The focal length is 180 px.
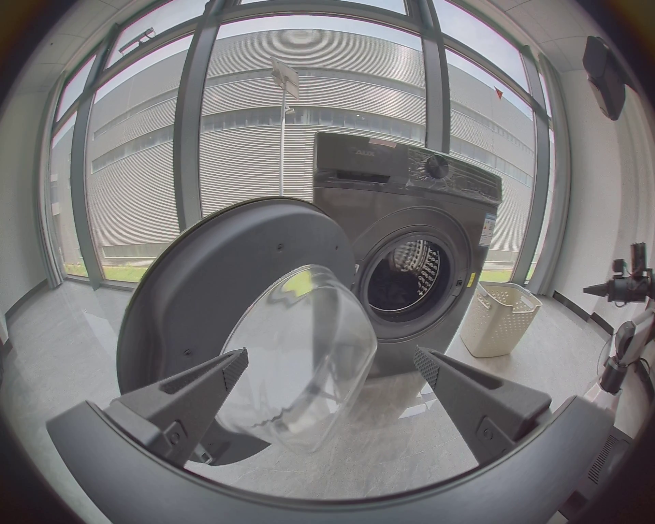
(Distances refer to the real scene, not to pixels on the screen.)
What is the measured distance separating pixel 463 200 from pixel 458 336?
2.854 ft

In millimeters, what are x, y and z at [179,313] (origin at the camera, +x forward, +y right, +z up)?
(100, -103, -36)

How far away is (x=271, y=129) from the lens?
2.720 ft

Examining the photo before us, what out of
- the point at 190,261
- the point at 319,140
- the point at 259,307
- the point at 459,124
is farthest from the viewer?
the point at 459,124

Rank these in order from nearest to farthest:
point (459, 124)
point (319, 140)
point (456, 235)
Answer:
point (319, 140), point (456, 235), point (459, 124)

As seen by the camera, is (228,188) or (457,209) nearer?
(457,209)

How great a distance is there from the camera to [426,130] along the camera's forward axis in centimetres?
86.2

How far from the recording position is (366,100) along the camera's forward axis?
0.795 meters

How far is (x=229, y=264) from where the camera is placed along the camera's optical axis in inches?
5.17

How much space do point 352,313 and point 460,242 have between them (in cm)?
41.4

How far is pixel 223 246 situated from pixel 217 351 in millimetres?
93

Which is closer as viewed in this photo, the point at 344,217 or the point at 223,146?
the point at 344,217

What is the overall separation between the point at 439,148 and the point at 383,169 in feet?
2.683

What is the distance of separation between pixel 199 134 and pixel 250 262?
120.1 cm

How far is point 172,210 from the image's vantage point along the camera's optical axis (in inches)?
35.92

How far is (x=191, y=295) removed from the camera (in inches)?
4.22

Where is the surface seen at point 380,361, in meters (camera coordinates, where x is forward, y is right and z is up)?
(0.603, 0.204, -0.378)

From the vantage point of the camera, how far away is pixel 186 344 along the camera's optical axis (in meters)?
0.106

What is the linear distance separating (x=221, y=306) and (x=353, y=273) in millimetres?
292

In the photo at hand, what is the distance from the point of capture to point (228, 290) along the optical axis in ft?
0.440

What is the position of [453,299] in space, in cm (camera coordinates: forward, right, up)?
(52.8, 44.0, -13.1)

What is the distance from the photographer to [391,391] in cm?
59.4

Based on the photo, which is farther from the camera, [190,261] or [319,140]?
[319,140]
